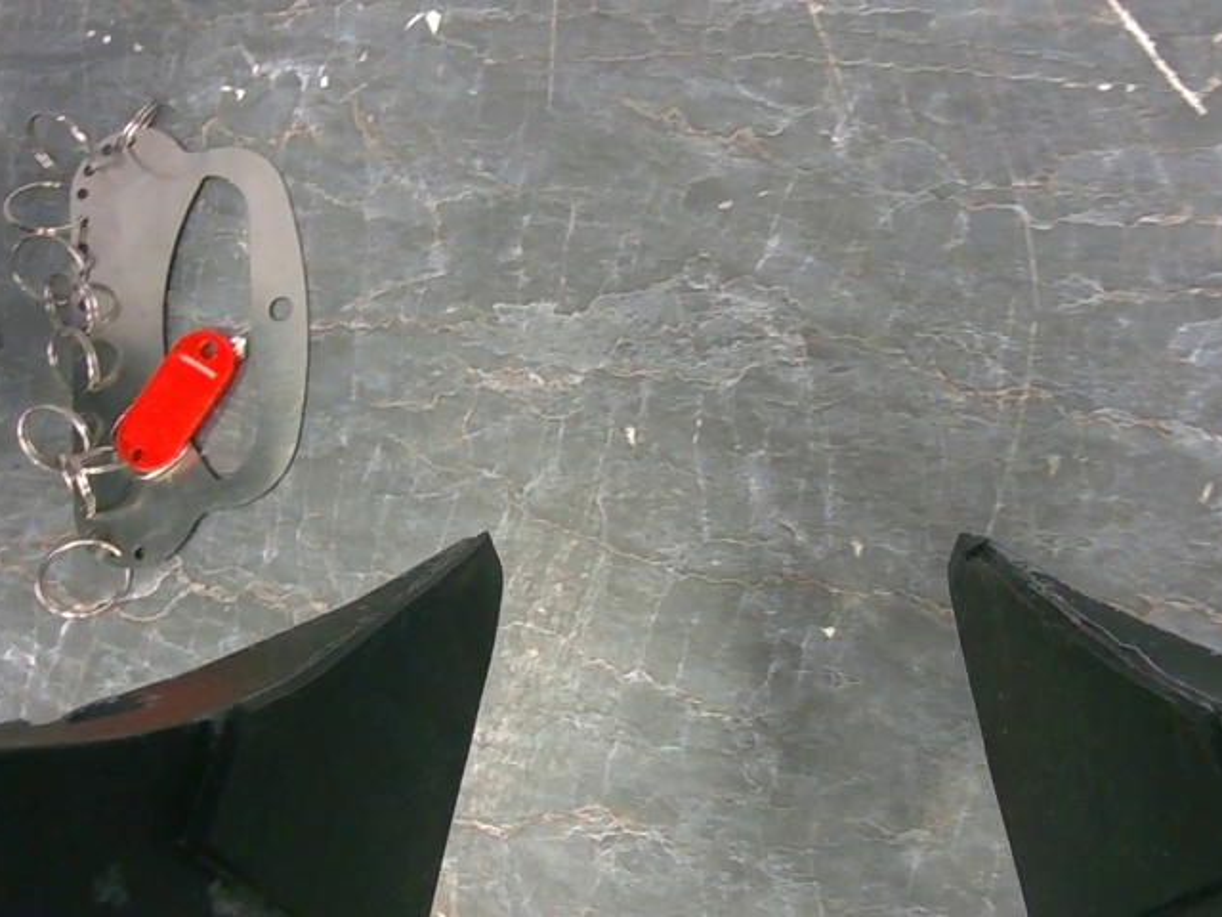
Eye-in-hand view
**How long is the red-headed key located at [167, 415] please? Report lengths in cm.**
Best guess, 5.2 centimetres.

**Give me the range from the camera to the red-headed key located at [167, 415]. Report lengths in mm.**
I'd estimate 261 millimetres.

